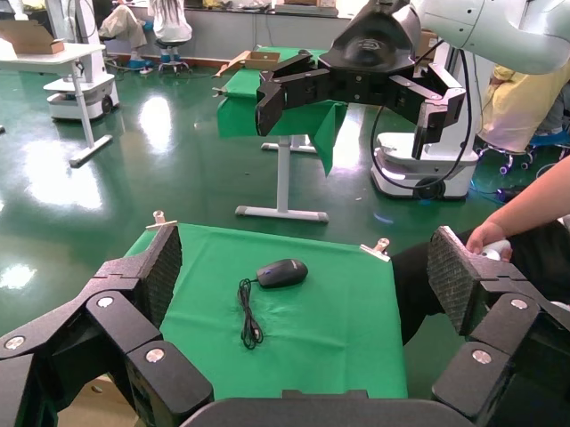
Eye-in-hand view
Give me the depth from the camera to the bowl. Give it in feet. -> I don't see a bowl.
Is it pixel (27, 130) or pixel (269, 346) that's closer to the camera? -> pixel (269, 346)
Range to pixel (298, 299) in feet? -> approximately 2.5 feet
